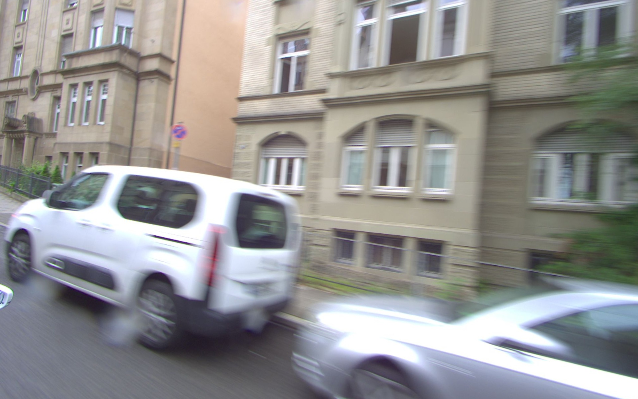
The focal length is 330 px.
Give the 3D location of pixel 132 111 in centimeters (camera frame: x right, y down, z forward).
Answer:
(-855, -424, 1495)

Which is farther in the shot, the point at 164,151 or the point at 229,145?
the point at 229,145

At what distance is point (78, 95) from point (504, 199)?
18036 millimetres

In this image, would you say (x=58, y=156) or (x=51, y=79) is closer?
(x=58, y=156)

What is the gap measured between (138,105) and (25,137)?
8.09 metres

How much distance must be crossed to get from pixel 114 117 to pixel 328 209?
11.0 metres

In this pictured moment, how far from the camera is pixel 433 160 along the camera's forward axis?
859cm

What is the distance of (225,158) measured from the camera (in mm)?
18806

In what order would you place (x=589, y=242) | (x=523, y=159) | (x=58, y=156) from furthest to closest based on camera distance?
(x=58, y=156) → (x=523, y=159) → (x=589, y=242)

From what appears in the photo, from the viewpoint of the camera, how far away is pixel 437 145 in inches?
330

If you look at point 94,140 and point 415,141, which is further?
point 94,140

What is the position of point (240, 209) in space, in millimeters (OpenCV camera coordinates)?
(-865, 9, 3548)

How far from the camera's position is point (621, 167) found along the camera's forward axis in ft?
25.0

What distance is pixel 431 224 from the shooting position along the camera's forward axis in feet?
26.5

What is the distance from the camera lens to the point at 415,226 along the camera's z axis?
27.0 feet

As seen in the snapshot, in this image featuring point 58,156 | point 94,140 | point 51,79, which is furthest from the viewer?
point 51,79

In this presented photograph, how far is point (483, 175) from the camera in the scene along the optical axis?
8.64m

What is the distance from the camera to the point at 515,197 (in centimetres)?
827

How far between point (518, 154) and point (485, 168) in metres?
0.81

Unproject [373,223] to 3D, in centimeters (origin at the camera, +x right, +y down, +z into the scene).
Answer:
(141, 38, 874)

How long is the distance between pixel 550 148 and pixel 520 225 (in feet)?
6.62

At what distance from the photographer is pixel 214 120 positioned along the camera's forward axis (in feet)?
58.6

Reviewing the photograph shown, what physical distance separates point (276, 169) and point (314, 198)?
3.89 m
